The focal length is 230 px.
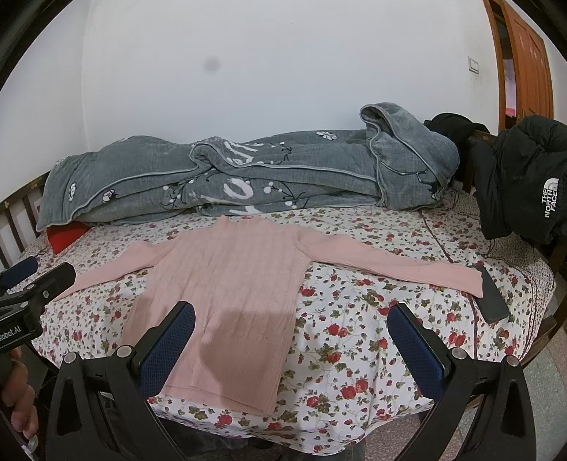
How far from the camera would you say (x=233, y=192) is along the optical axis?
27.41 inches

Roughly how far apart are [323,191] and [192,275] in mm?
464

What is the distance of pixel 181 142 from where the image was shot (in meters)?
0.929

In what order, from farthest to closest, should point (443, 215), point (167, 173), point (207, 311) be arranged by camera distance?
point (167, 173)
point (443, 215)
point (207, 311)

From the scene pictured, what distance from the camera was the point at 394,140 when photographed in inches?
25.11

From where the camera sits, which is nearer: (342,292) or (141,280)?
(342,292)

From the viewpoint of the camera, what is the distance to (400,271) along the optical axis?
39.3 cm

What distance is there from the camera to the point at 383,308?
12.79 inches

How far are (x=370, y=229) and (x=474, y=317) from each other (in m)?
0.358

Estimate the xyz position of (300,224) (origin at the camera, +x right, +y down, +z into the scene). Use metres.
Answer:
(0.047, -0.016, 0.629)

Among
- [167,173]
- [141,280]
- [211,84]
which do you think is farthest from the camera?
[211,84]

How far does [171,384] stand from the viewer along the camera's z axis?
25.9 centimetres

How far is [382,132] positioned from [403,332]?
0.757m

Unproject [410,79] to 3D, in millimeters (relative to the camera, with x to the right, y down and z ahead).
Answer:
(586, -725, 766)

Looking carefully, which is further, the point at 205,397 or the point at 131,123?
the point at 131,123

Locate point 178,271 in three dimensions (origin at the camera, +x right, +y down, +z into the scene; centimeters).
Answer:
(-23.7, 9.0, 46.3)

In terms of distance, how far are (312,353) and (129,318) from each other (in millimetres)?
350

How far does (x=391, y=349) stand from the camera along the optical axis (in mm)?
270

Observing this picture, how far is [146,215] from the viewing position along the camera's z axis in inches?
29.14

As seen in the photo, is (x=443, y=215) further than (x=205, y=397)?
Yes

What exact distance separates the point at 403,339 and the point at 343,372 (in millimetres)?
233

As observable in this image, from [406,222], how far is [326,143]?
1.343 ft

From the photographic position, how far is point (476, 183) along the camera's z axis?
1.204 ft
